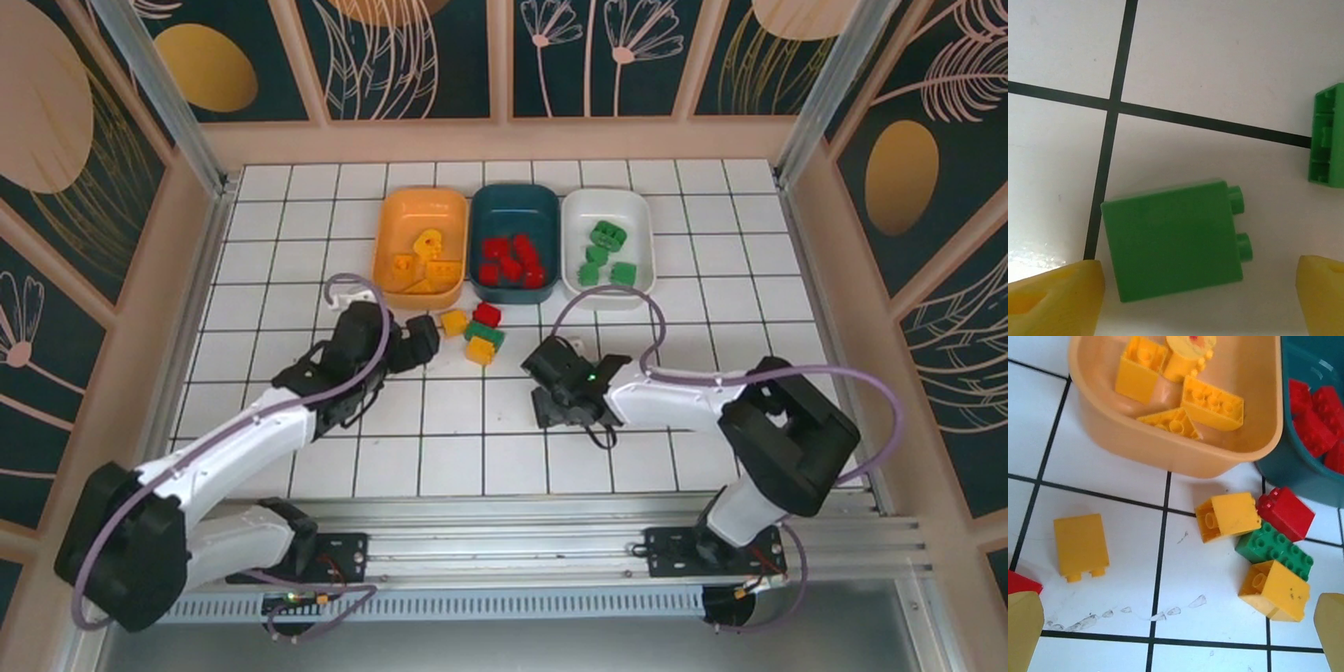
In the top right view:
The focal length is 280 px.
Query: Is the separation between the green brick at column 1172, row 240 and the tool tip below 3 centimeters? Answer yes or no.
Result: yes
